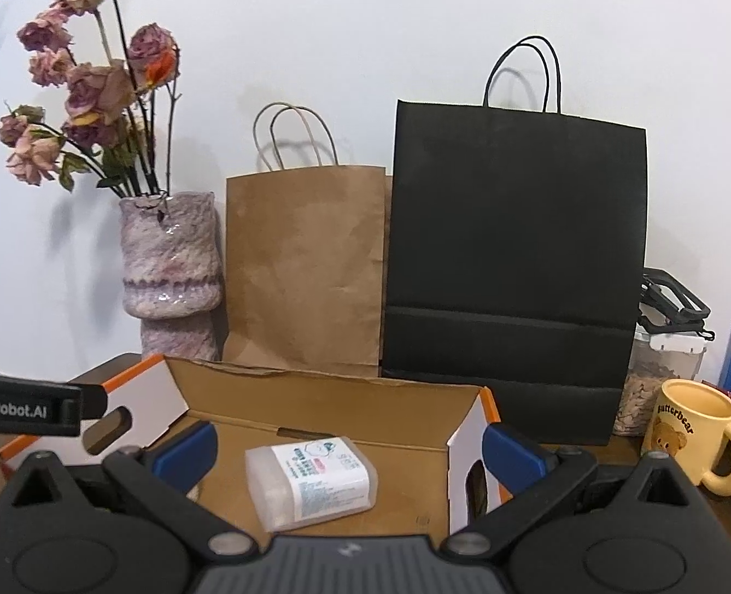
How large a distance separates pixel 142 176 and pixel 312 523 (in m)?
0.44

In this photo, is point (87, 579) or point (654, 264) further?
point (654, 264)

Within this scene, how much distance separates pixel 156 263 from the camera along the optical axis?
0.42 meters

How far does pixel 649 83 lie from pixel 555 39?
0.453ft

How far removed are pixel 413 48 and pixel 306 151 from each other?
0.623ft

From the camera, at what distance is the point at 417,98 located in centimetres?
44.8

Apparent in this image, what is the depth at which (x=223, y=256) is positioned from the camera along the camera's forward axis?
0.52 m

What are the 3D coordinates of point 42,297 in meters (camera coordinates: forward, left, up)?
(0.649, 0.668, 0.015)

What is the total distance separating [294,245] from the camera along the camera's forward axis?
44.7 cm

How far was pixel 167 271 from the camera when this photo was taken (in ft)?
1.40

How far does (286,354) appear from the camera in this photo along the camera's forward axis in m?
0.46

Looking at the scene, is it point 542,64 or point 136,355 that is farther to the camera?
point 136,355

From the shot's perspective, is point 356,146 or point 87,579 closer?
point 87,579

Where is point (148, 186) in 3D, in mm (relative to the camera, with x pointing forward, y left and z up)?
(408, 246, 132)

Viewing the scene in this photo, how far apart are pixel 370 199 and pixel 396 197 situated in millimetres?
64

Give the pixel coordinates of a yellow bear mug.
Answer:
(695, 443)

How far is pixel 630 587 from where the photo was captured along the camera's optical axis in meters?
0.04

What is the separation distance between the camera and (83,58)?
521 mm
